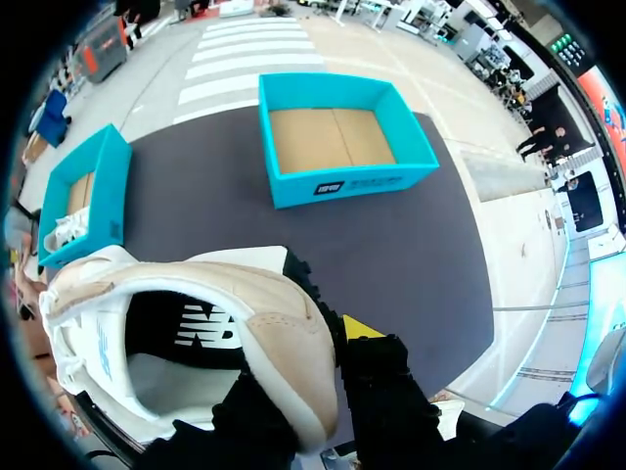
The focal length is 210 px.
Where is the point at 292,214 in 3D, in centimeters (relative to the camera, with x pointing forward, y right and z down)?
(44.4, -7.4, -5.6)

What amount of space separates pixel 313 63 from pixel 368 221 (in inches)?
87.23

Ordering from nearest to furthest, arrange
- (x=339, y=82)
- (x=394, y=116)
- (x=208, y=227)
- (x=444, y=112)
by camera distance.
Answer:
1. (x=208, y=227)
2. (x=339, y=82)
3. (x=394, y=116)
4. (x=444, y=112)

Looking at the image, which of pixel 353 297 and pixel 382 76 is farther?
pixel 382 76

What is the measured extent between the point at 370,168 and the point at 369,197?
0.498 feet

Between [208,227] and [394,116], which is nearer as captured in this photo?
[208,227]

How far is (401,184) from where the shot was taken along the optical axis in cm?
48.7

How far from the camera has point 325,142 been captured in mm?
498

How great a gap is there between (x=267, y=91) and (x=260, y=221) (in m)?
0.33

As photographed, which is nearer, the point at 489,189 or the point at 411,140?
the point at 411,140

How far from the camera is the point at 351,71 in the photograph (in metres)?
1.72

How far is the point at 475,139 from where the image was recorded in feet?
6.93

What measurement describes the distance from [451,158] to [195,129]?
34.26 inches

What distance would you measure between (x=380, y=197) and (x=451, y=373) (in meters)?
0.61

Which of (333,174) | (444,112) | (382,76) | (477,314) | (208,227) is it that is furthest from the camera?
(444,112)

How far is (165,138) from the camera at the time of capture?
1.271ft

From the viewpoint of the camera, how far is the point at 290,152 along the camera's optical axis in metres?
0.47

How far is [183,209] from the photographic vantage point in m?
0.38

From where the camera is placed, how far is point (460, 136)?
6.510 feet

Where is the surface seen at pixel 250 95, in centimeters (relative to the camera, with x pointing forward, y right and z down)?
(135.2, -64.6, -123.7)

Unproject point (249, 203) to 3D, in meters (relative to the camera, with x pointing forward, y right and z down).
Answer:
(0.424, -0.168, -0.082)

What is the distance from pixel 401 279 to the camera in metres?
0.48

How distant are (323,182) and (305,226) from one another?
0.12 metres
